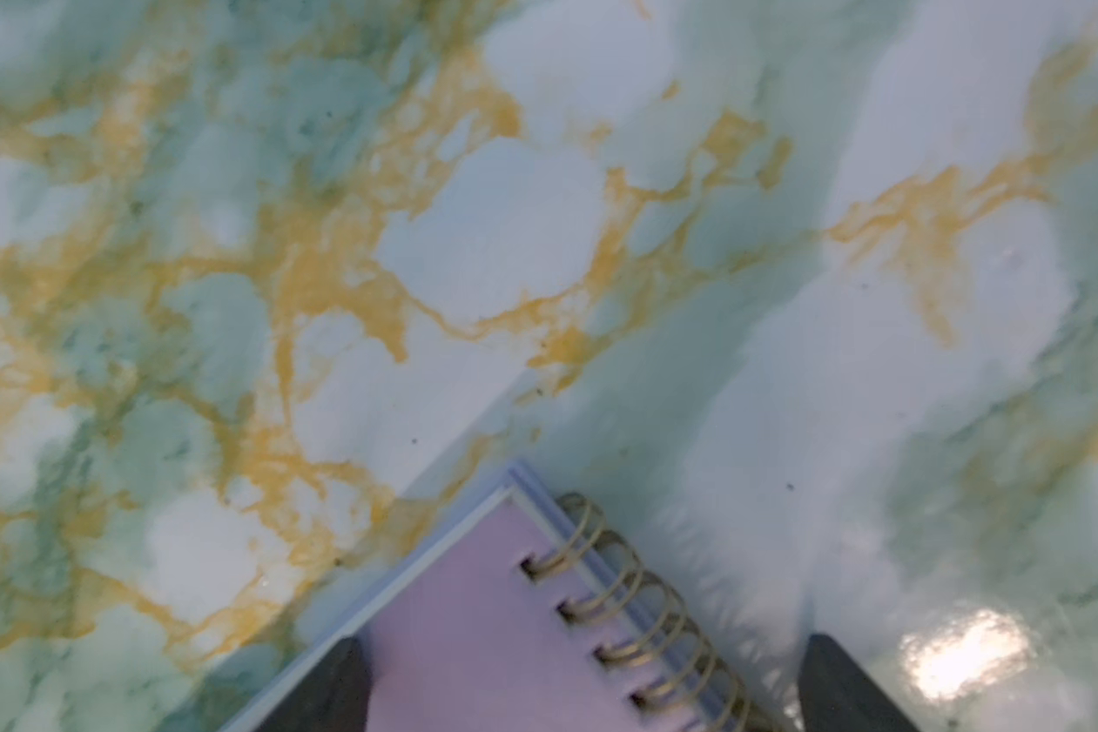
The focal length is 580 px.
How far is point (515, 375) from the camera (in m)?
0.097
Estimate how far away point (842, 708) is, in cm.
7.8
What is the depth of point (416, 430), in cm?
10.1
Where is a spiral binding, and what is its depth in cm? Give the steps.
Location: (676, 690)
Edge pixels: (633, 703), (709, 641)
Apparent span = sqrt((709 - 633)^2 + (703 - 641)^2) = 98 px
Actual span: about 1.6 cm
Distance from the camera = focal length * actual span / apparent span = 580 * 1.6 / 98 = 9.5 cm
